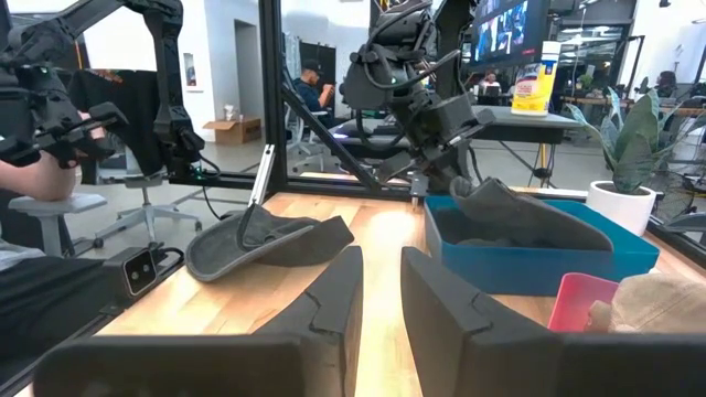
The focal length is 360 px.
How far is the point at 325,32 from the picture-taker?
459.8 centimetres

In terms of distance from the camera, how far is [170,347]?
0.03 metres

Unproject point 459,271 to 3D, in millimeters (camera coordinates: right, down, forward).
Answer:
(133, 86, 431)

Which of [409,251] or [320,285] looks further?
[409,251]

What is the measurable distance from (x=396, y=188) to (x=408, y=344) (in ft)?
1.51

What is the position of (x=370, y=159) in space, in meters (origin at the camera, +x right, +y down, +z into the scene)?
(0.063, -0.123, 1.083)

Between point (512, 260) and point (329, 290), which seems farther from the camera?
point (512, 260)

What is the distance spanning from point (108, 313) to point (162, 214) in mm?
2527

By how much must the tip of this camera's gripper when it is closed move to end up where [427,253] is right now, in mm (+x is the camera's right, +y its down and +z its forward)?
(108, 62, 437)

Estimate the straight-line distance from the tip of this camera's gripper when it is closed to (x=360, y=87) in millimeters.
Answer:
359

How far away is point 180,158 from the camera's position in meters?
0.83

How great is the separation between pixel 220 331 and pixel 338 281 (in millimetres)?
346

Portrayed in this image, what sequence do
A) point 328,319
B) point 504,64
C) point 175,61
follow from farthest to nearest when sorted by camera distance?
point 504,64, point 175,61, point 328,319

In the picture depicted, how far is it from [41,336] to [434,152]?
500mm

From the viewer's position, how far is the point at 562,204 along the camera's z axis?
57.5 cm

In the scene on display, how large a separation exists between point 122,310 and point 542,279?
1.601 feet

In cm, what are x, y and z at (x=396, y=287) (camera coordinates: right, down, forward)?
(6.1, 11.2, 46.0)

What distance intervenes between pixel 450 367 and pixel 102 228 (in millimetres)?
3073

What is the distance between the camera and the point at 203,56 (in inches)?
181.96

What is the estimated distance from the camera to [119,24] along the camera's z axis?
3898 mm

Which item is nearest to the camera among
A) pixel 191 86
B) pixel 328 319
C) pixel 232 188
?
pixel 328 319

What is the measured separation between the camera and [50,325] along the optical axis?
1.329 feet

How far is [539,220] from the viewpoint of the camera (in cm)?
43.1

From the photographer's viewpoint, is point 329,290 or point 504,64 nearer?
point 329,290

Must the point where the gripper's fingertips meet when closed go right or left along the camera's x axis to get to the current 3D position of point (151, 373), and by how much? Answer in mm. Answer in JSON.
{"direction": "left", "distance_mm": 30}

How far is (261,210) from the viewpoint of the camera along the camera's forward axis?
1.838 ft

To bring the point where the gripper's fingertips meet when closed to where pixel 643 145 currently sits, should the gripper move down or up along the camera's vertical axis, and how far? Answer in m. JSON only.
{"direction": "up", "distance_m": 0.105}
